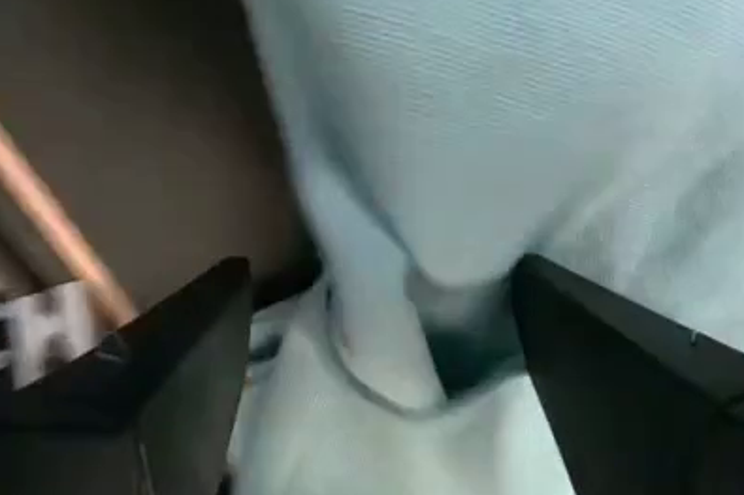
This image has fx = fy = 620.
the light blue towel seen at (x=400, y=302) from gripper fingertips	0.2 centimeters
